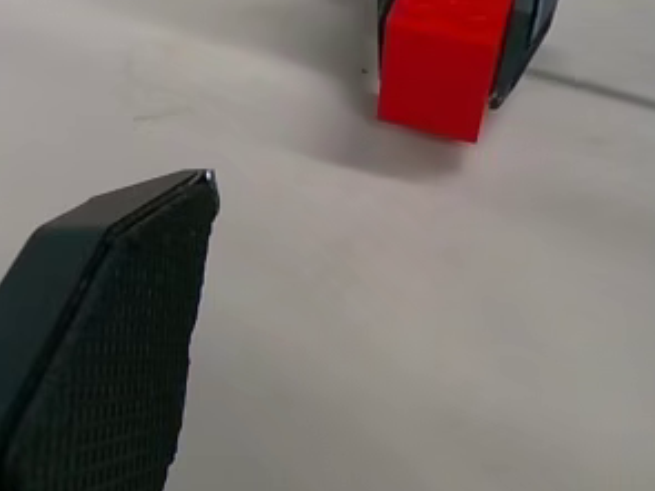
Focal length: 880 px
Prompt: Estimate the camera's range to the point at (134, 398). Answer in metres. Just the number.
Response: 0.080

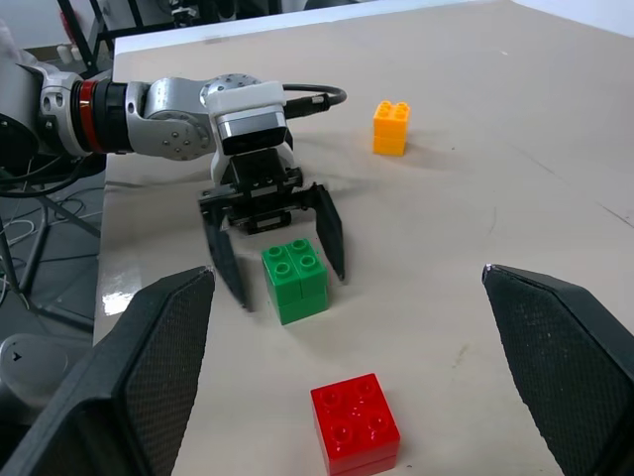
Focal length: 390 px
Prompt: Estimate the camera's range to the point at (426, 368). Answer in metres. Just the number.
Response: 0.212

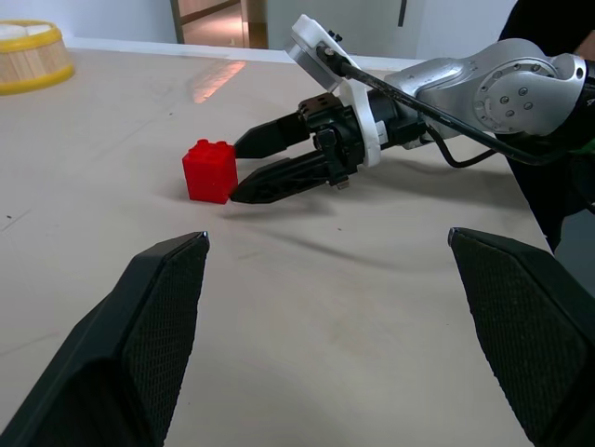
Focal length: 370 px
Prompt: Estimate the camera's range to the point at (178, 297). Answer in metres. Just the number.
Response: 0.078

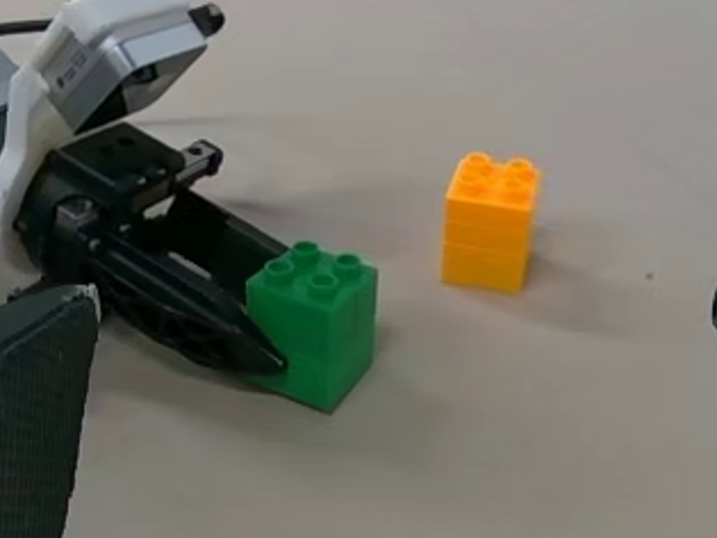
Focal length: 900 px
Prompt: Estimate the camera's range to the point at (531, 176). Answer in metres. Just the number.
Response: 0.330

